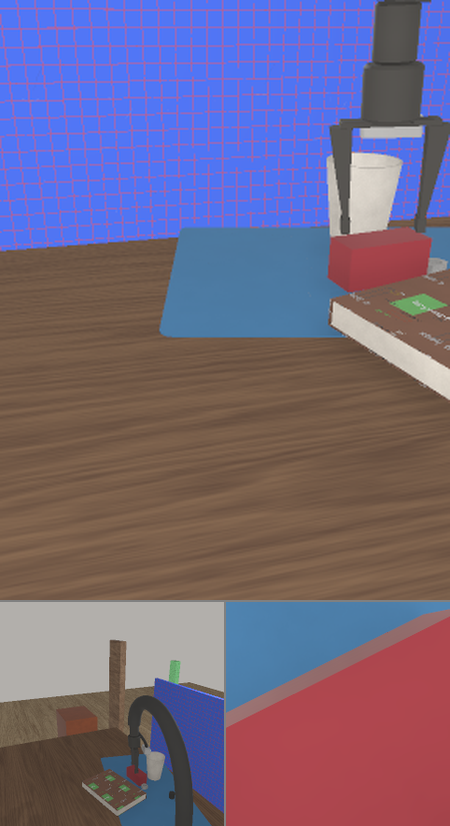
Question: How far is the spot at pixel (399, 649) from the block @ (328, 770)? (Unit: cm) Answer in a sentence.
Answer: The distance separating the spot at pixel (399, 649) and the block @ (328, 770) is roughly 2.8 cm.

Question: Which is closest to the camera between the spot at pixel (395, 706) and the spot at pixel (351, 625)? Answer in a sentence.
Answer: From the camera's viewpoint, the closer of the spot at pixel (395, 706) and the spot at pixel (351, 625) is the spot at pixel (395, 706).

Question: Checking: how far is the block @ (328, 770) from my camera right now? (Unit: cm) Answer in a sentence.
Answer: As far as I can tell, the block @ (328, 770) is 10.0 cm from the camera.

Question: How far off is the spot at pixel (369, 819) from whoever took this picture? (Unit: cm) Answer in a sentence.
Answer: As far as I can tell, the spot at pixel (369, 819) is 10.2 cm from the camera.

